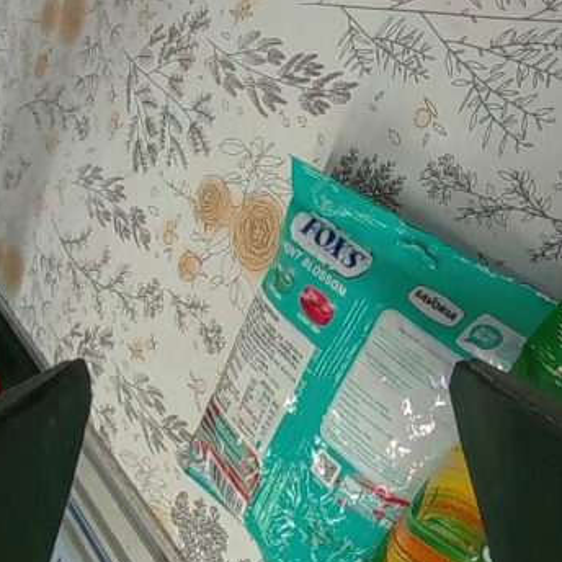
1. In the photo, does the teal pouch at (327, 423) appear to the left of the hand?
no
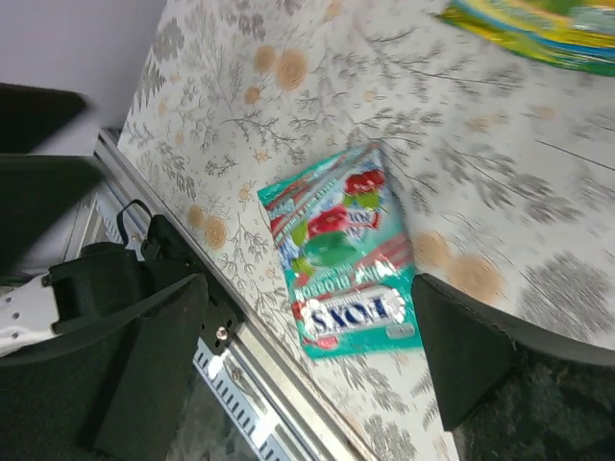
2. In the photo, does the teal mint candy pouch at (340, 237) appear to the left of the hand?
no
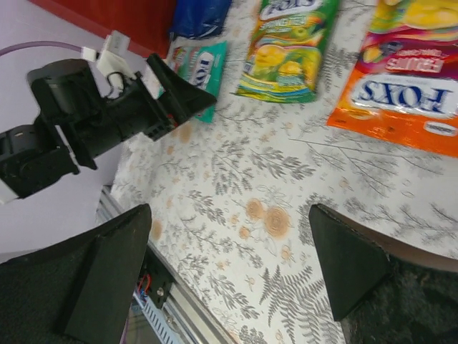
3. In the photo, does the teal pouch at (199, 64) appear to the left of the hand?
yes
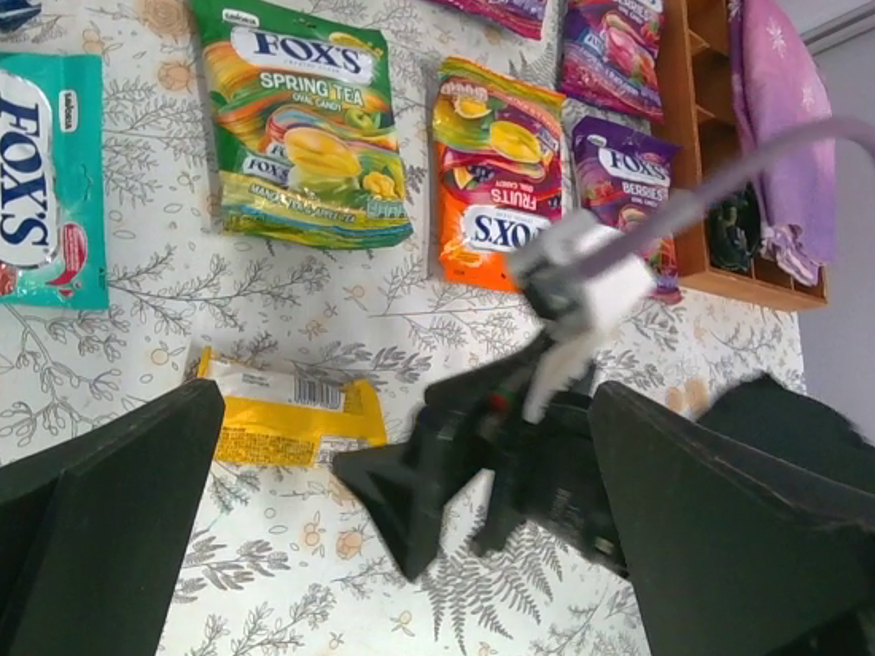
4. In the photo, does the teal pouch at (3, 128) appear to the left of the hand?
yes
